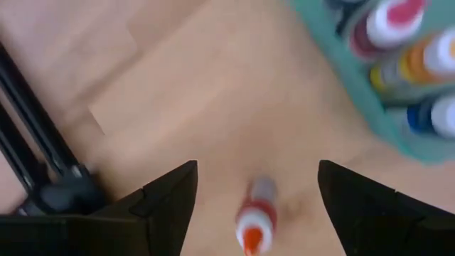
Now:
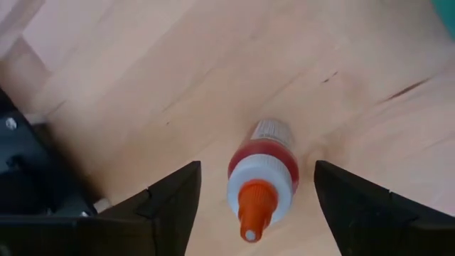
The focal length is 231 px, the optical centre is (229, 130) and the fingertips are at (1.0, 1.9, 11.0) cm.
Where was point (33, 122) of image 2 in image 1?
[90, 173]
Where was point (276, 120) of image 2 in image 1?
[265, 179]
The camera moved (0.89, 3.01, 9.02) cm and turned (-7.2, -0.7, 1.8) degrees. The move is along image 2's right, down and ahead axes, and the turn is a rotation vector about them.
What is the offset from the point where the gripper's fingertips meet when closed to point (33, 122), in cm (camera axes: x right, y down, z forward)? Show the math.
Same point in image 1: (90, 173)
Lens distortion: small
Corrected for the turn = (90, 173) rotated by (7.2, 0.7, -1.8) degrees = (97, 147)
Shift in x = 97 - 33 = 64 px
Pixels from centre = 97 - 229 = -132 px
Depth = (focal length * move right - pixels from centre * move ahead) / shift = (231 * 0.89 - (-132) * 9.02) / 64 = (205.59 - (-1190.64)) / 64 = 1396.23 / 64 = 21.8 cm
Right of the camera: about -18.7 cm
Down from the camera: about -0.8 cm
Offset = (right, down, depth) - fingertips = (-18.7, -0.8, 21.8) - (1.0, 1.9, 11.0) = (-19.7, -2.7, 10.8) cm
Would the fingertips close on that exact spot? no
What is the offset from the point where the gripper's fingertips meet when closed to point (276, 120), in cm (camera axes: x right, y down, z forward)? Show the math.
Same point in image 1: (265, 179)
Lens distortion: small
Corrected for the turn = (265, 179) rotated by (7.2, 0.7, -1.8) degrees = (268, 148)
Shift in y = 148 - 120 = 28 px
Pixels from centre = 148 - 130 = 18 px
Depth = (focal length * move down - pixels from centre * move ahead) / shift = (231 * 3.01 - 18 * 9.02) / 28 = (695.31 - 162.36) / 28 = 532.95 / 28 = 19.0 cm
Right of the camera = (x - centre x) * depth / focal length = (276 - 229) * 19.0 / 231 = 3.9 cm
Down from the camera = (y - centre y) * depth / focal length = (120 - 130) * 19.0 / 231 = -0.8 cm
Offset = (right, down, depth) - fingertips = (3.9, -0.8, 19.0) - (1.0, 1.9, 11.0) = (2.9, -2.7, 8.0) cm
Would the fingertips close on that exact spot? no
